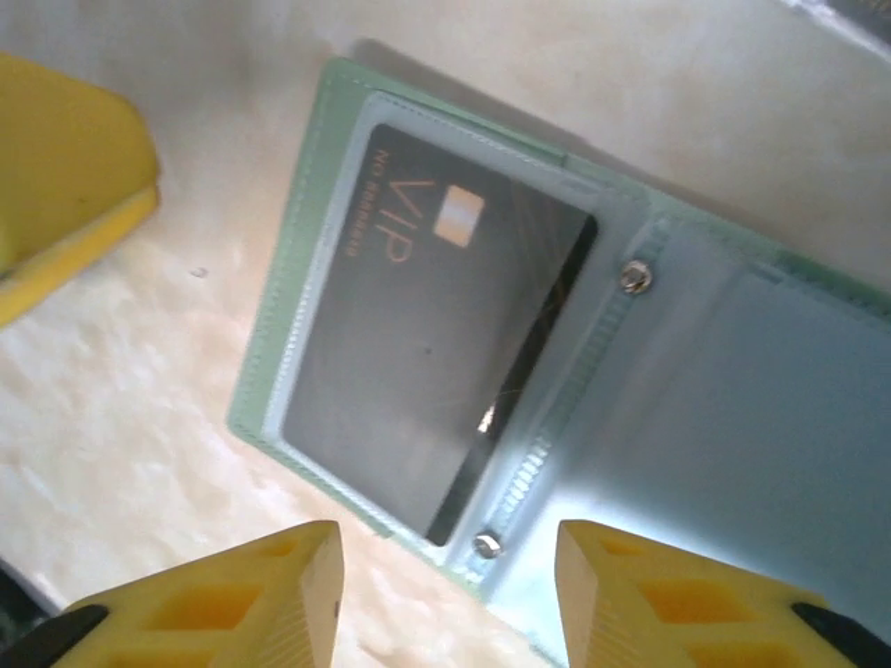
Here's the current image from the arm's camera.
Input: Could you tell me whether the credit card at (460, 260) would fit into a gap 0.9 inches wide? Yes or no?
Output: no
Input: Quick one: depth of the credit card at (460, 260)?
Output: 4.7 inches
